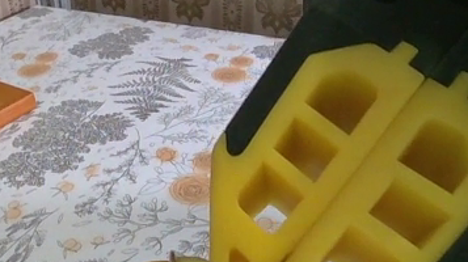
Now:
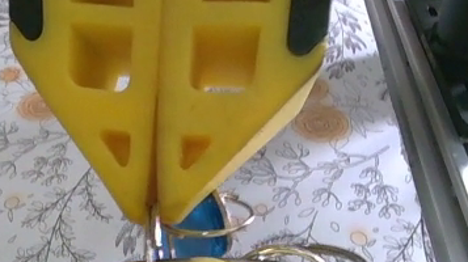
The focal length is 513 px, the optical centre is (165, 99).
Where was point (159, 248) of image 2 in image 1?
moved
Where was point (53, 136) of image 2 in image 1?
[199, 223]
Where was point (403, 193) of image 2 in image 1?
out of view
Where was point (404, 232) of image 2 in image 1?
out of view
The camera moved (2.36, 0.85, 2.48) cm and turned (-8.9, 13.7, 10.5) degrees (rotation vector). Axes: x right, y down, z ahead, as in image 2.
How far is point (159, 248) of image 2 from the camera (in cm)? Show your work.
In image 1: it moved, so can't triangulate
Estimated depth ≈ 8.8 cm
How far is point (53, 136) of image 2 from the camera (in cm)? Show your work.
In image 1: (199, 223)
Lens distortion: small
Without the rotation = (199, 223) rotated by (8.9, -13.7, -10.5) degrees = (91, 145)
Parallax in x = 91 − 53 = 38 px
Pixels from centre = 91 − 165 = -74 px
Depth = (focal length × move right − pixels from centre × move ahead) / parallax = (513 × 2.36 − (-74) × 2.48) / 38 = (1210.68 − (-183.52)) / 38 = 1394.2 / 38 = 36.7 cm
